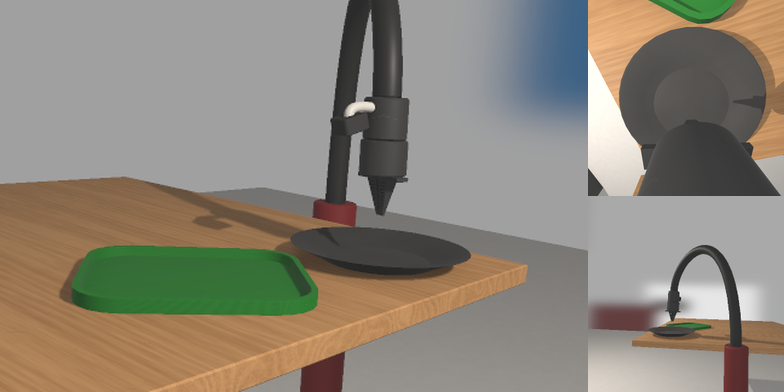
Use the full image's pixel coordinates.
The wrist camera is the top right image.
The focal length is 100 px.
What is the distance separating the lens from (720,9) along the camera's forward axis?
14.1 cm

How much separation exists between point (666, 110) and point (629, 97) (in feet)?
0.239

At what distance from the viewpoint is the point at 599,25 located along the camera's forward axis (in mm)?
161

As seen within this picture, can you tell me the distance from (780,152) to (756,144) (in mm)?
66

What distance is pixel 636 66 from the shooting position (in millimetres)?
160

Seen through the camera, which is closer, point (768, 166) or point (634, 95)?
point (634, 95)

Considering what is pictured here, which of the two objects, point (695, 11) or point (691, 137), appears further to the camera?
point (695, 11)

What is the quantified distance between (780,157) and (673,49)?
1881 millimetres

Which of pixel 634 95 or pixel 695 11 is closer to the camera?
pixel 695 11

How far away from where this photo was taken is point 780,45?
171 mm

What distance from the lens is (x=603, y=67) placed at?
18.1 cm

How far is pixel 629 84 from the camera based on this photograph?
0.170 meters

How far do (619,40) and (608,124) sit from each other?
130.9 centimetres

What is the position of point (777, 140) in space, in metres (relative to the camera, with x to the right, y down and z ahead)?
(0.215, 0.100, 0.232)

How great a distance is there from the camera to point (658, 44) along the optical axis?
0.150 m

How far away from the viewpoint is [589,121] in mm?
1116

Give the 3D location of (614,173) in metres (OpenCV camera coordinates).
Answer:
(-1.011, 1.064, 1.368)
